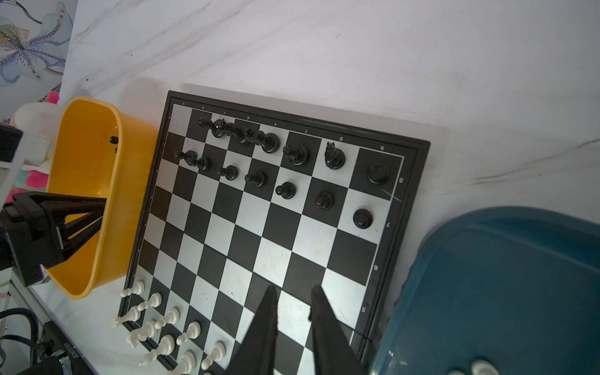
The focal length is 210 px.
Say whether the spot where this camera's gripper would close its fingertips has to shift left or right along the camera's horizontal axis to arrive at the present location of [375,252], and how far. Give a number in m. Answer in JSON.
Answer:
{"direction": "right", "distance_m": 0.071}

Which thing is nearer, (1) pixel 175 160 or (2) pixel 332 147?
(2) pixel 332 147

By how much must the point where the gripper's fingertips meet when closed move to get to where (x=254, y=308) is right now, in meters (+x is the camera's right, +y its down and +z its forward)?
(-0.038, 0.077, 0.123)

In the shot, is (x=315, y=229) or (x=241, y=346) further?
(x=315, y=229)

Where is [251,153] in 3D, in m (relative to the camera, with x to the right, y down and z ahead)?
(-0.044, -0.025, 0.230)

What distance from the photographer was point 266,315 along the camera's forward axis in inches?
2.90

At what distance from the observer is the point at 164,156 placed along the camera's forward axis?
284 mm

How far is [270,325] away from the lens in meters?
0.07

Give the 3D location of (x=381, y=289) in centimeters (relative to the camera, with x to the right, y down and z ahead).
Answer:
(7.4, 8.6, 17.2)

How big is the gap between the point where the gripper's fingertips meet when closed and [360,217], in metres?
0.09

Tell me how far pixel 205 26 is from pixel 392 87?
267 mm

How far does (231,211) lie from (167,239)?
4.26 inches

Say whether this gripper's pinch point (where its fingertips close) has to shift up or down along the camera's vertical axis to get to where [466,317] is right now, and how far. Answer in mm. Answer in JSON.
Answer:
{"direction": "down", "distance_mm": 51}

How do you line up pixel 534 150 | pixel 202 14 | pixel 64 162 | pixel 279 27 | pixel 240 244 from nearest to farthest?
pixel 534 150, pixel 240 244, pixel 279 27, pixel 202 14, pixel 64 162

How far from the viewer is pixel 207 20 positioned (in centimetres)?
29.6

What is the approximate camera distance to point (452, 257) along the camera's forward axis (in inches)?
6.61

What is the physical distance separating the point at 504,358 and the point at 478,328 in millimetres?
22

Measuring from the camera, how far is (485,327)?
158 millimetres

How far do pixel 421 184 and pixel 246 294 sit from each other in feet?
0.65

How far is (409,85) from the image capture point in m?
0.19

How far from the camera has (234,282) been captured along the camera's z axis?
229 millimetres

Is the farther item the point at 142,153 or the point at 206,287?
the point at 142,153

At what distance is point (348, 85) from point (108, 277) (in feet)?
1.24

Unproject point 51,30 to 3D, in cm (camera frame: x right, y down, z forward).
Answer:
(-53.7, -30.8, 46.5)

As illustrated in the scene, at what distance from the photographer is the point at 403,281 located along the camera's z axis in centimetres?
18.3

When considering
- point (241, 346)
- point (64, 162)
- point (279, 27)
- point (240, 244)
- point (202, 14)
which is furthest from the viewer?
point (64, 162)

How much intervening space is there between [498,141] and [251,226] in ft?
0.75
